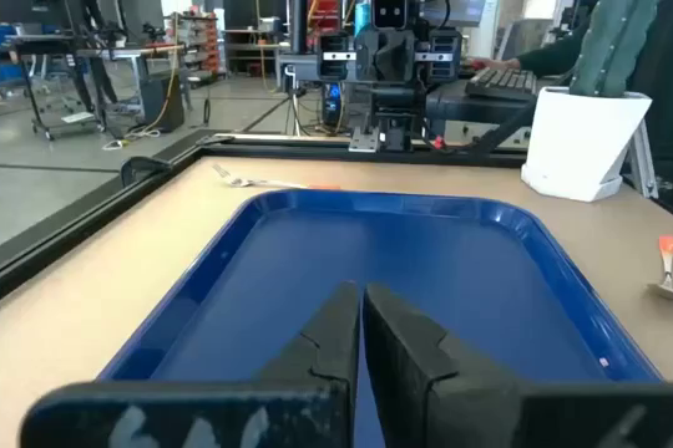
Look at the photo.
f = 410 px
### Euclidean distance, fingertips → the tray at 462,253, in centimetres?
The tray at 462,253 is 40.5 centimetres away.

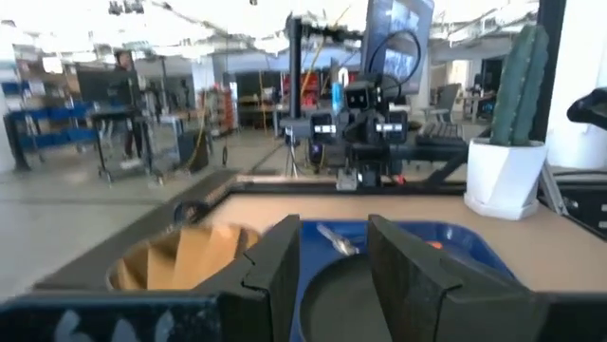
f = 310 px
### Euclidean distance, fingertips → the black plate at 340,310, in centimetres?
The black plate at 340,310 is 25.7 centimetres away.

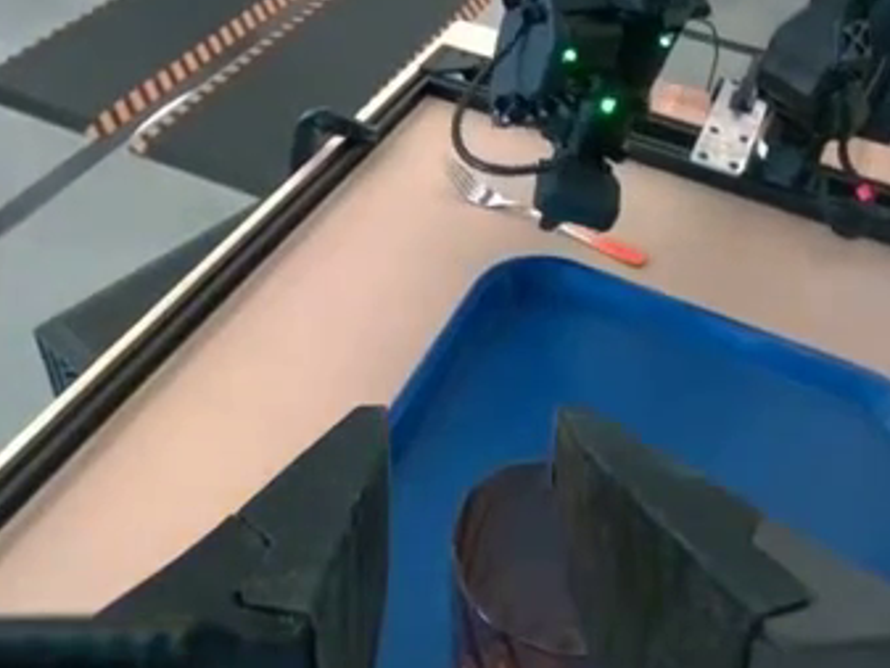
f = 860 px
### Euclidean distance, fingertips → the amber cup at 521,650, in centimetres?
The amber cup at 521,650 is 27.5 centimetres away.

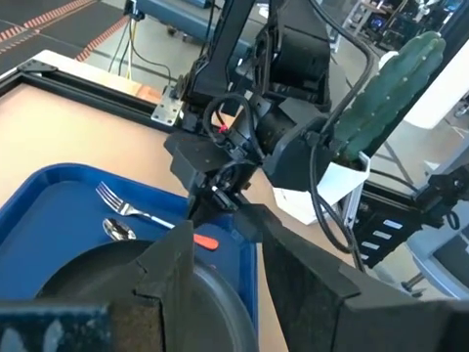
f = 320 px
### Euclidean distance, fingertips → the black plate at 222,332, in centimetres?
The black plate at 222,332 is 33.5 centimetres away.

